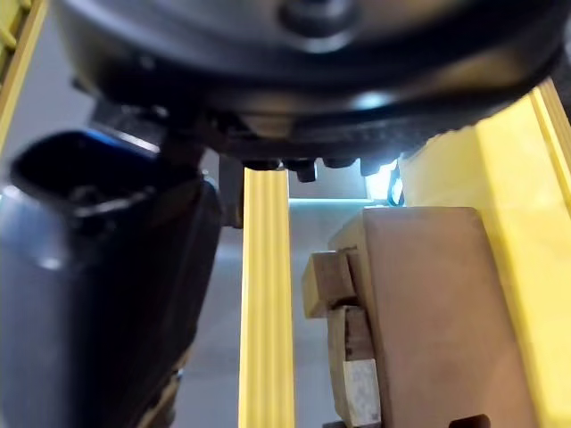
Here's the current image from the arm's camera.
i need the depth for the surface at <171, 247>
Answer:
0.057 m
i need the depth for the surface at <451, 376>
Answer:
0.483 m
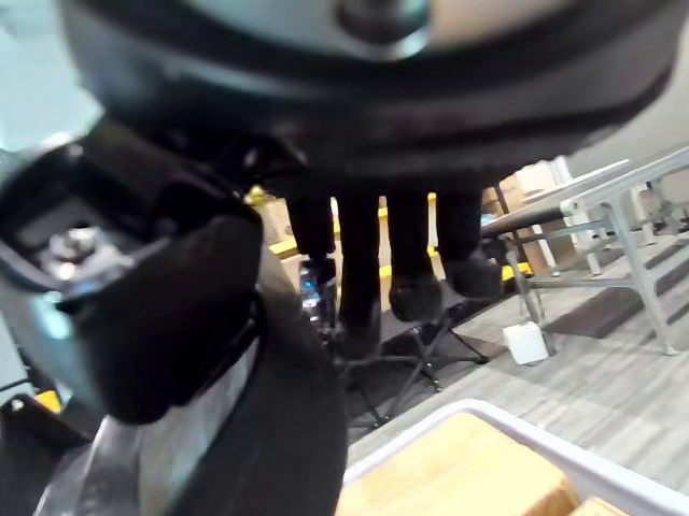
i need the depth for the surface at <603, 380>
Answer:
1.190 m
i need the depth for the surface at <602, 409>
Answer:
1.063 m
